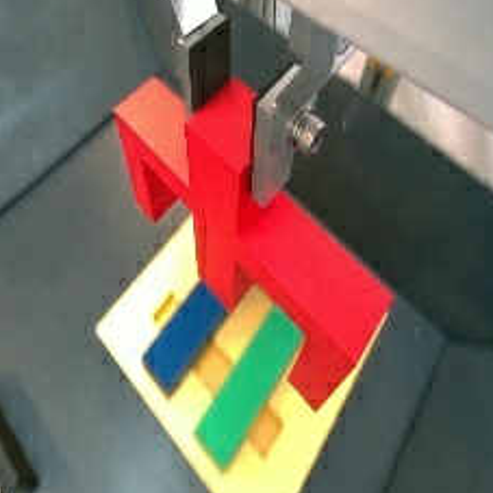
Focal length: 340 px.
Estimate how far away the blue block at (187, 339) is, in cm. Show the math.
Actual span ≈ 4.0 cm
Opposite edges: (165, 324), (200, 349)
Apparent span = √((200 - 165)² + (349 - 324)²) = 43 px
Distance = focal length · actual span / apparent span = 340 · 4.0 / 43 = 31.6 cm
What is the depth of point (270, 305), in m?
0.378
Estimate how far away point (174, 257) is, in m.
0.400
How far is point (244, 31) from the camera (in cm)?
45.9
